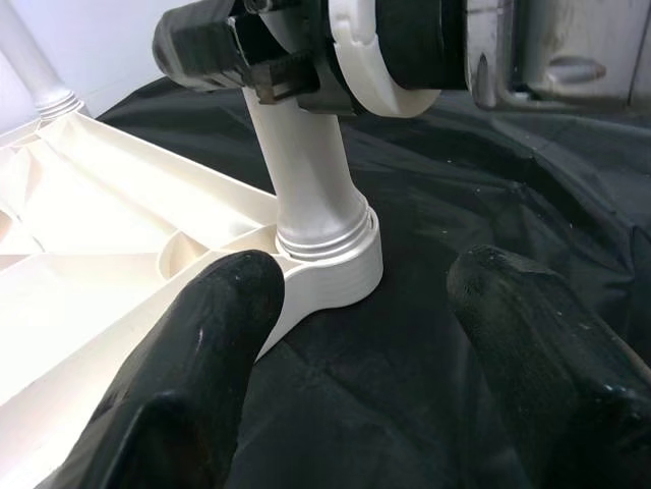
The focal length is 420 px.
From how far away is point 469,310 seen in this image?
90 millimetres

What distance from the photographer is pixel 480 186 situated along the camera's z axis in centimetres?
27.7

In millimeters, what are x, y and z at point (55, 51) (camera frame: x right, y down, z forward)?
(-318, -224, 478)

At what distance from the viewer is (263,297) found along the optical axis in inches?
3.47

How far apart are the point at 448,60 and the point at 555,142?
24.2 centimetres

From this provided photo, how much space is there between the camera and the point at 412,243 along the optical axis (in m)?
0.24

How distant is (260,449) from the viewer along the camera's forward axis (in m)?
0.17

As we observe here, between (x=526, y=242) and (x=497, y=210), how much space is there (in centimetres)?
3.2

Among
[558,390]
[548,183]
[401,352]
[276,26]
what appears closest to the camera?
[558,390]

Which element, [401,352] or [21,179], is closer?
[401,352]

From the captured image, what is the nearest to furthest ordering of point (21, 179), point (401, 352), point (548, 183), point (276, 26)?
point (276, 26) < point (401, 352) < point (548, 183) < point (21, 179)

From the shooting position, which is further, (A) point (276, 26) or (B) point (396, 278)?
(B) point (396, 278)

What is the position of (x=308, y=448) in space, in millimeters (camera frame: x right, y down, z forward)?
(-8, 81, 164)

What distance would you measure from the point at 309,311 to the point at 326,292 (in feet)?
0.04

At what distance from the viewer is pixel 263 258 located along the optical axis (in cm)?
9.6

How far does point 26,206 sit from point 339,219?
12.89 inches

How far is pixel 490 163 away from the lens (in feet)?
0.97

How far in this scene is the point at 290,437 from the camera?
0.17m

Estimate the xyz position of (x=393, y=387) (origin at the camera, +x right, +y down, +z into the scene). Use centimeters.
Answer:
(2.8, 6.2, 17.7)

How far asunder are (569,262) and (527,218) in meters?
0.04

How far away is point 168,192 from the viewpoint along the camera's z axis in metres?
0.34

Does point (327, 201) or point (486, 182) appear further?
point (486, 182)
